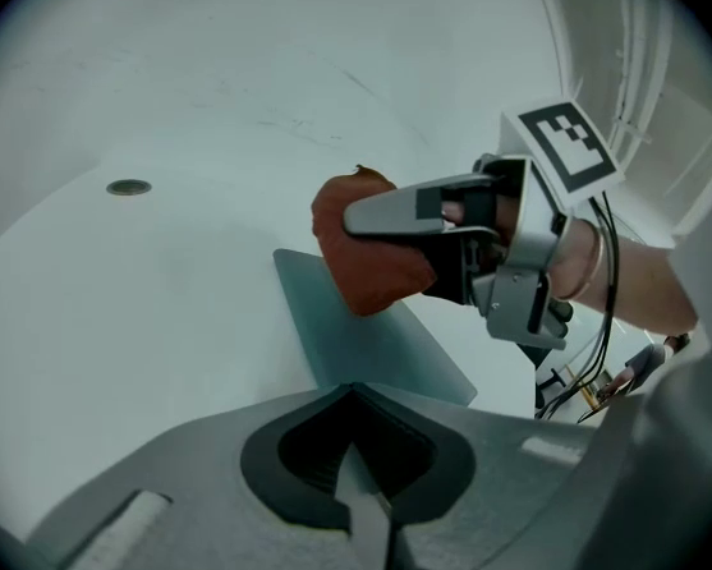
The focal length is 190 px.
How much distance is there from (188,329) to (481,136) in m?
0.93

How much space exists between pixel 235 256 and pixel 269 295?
64 millimetres

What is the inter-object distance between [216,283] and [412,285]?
15.8cm

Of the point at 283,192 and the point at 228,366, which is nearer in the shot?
the point at 228,366

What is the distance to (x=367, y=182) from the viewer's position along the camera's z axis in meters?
0.15

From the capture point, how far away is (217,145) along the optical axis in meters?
0.26

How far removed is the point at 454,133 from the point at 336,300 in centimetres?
67.7

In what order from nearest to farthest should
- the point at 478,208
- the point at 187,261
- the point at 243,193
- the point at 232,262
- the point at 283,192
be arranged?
the point at 478,208, the point at 187,261, the point at 232,262, the point at 243,193, the point at 283,192

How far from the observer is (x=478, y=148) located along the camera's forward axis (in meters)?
0.58

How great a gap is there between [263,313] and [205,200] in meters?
0.23

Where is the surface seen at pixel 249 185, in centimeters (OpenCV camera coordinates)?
(-21.8, -20.6, 34.5)

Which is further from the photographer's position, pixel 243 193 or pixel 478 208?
pixel 243 193

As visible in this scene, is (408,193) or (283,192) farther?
(283,192)

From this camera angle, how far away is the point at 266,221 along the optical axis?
265 millimetres

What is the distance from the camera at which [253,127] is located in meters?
0.28

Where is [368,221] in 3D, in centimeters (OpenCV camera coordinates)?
(0.9, -4.5, 13.2)

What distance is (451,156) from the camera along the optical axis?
55.1 cm

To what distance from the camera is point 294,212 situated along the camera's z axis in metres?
0.33

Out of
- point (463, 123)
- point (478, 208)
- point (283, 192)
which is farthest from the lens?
point (463, 123)

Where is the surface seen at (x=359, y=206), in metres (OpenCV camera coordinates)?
(0.003, -0.057, 0.133)

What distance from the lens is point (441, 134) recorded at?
1.562 ft

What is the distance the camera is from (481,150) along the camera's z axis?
58.9 centimetres

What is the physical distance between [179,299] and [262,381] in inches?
3.46
